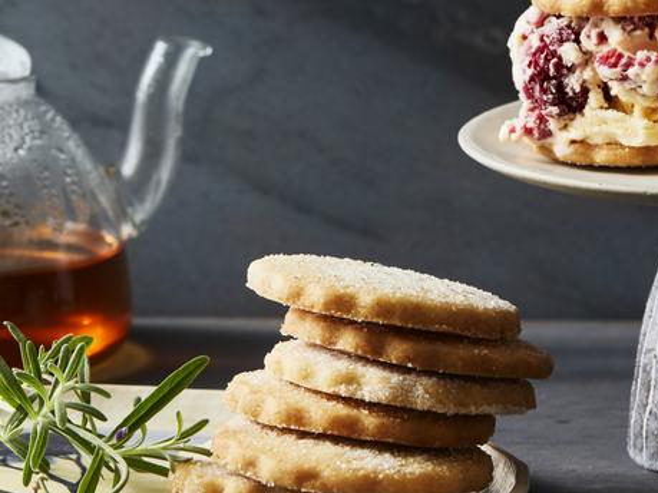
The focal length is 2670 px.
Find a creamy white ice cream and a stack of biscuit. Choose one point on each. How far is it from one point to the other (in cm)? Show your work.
Creamy white ice cream: pixel (608, 82), depth ≈ 75.8 cm
Stack of biscuit: pixel (367, 393), depth ≈ 71.7 cm
Gap in the image plane ≈ 10.9 cm
Depth gap = 75.8 − 71.7 = 4.1 cm
Total distance = √(gap in the image plane² + depth gap²) = √(10.9² + 4.1²) = 11.6 cm
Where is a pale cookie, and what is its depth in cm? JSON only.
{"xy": [347, 463], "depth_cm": 71.2}
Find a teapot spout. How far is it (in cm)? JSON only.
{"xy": [156, 128], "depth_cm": 92.5}
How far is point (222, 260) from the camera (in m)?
1.000
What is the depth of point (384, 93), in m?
0.975
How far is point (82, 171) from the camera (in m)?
0.905
